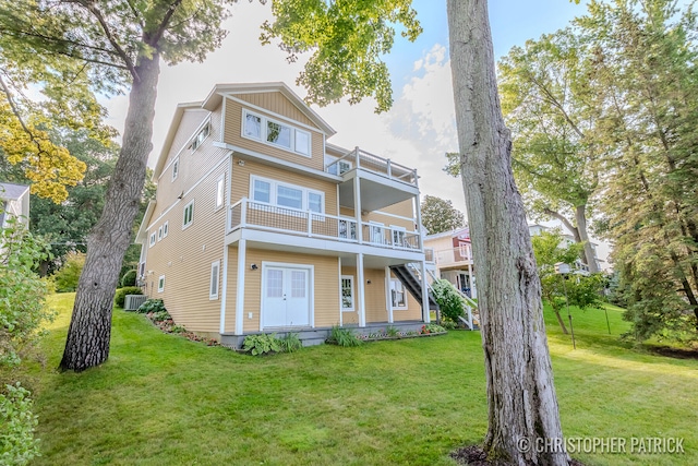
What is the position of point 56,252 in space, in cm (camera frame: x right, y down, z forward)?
(-2336, 157, 2638)

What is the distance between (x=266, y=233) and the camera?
9.83 meters

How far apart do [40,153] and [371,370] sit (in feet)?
45.2

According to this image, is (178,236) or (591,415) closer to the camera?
(591,415)

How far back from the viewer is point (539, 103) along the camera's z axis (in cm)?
2148

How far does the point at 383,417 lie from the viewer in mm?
4844

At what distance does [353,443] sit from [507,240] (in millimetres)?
2996

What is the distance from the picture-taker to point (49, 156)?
39.5ft

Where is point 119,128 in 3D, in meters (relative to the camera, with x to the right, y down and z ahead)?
(-9.61, -4.38, 13.84)

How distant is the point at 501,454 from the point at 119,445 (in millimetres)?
4364

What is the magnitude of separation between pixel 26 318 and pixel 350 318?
34.8 feet

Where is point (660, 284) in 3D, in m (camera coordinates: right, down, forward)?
(9.88, 1.63, 10.49)

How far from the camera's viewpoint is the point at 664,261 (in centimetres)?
1049

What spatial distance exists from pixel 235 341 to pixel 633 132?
1469 centimetres

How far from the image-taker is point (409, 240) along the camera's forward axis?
16.2 meters

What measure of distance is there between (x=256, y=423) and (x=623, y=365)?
9538 mm

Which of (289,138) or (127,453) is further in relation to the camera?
(289,138)

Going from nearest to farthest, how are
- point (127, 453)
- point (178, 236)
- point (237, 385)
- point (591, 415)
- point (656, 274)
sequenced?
point (127, 453)
point (591, 415)
point (237, 385)
point (656, 274)
point (178, 236)

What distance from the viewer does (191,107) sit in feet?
47.2

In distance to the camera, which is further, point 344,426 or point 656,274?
point 656,274

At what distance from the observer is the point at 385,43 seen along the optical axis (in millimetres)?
10102

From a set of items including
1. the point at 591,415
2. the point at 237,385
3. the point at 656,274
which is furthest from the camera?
the point at 656,274

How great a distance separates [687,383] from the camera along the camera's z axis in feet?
22.6
